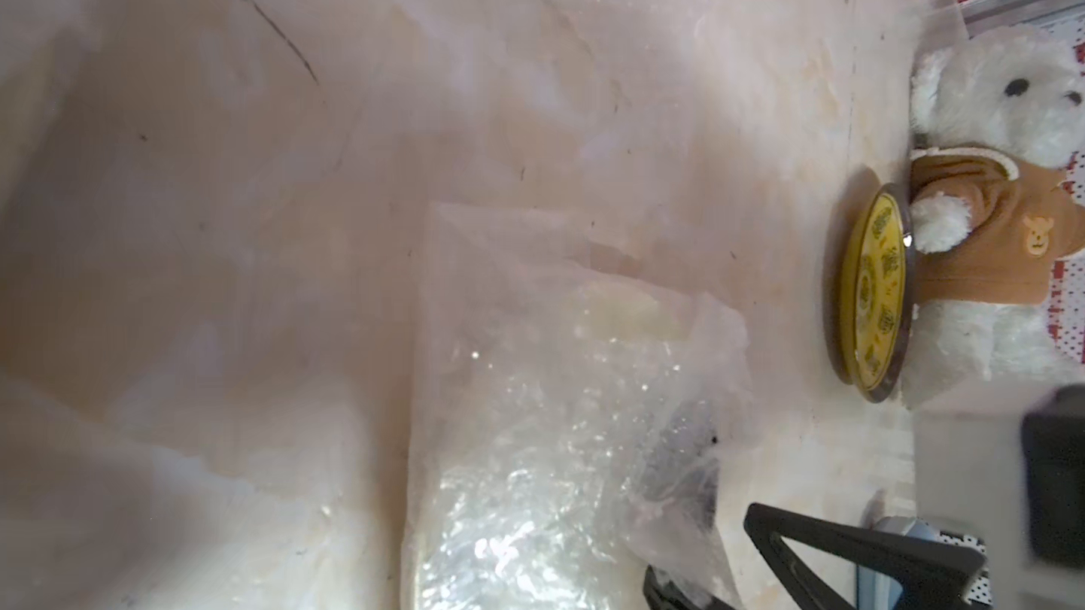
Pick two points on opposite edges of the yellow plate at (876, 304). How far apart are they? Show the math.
Real span: about 14.2 cm
Edges: (874, 401), (876, 195)
Span in the image = sqrt((876 - 874)^2 + (401 - 195)^2) = 206 px
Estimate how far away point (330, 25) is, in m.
0.123
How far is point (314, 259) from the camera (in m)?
0.124
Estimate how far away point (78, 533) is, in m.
0.097
